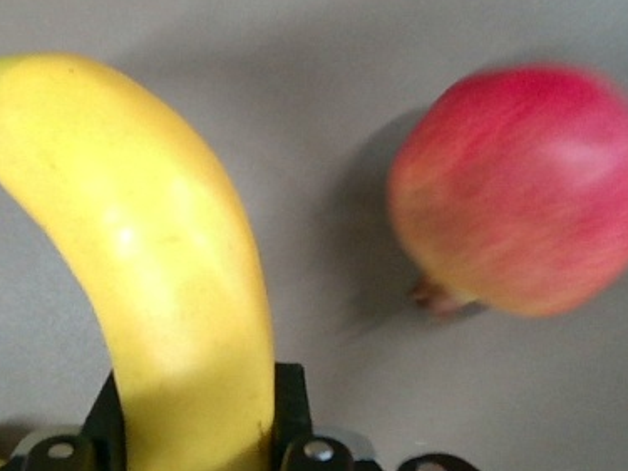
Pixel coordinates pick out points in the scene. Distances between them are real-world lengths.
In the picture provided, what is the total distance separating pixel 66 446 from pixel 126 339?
0.071 feet

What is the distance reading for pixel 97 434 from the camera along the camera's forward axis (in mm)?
126

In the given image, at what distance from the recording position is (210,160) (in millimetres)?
134

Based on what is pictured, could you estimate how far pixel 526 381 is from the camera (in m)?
0.256

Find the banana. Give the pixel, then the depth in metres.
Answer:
(143, 222), 0.120 metres

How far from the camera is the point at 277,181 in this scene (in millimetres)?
248

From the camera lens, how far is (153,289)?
0.122 metres

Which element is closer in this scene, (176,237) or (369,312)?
(176,237)

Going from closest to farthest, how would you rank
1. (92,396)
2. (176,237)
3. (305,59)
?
(176,237) < (305,59) < (92,396)

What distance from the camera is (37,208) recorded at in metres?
0.124

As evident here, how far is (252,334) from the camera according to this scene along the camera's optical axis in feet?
0.432

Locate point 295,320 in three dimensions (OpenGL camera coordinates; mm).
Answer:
(-8, -33, -255)

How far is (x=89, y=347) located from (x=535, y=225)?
17.7 cm

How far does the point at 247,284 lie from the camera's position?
0.132 m

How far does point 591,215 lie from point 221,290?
0.104 meters

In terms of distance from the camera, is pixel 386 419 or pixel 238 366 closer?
pixel 238 366

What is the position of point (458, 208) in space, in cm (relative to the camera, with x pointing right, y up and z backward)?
(3.9, 0.8, -18.3)

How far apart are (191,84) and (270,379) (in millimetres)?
143
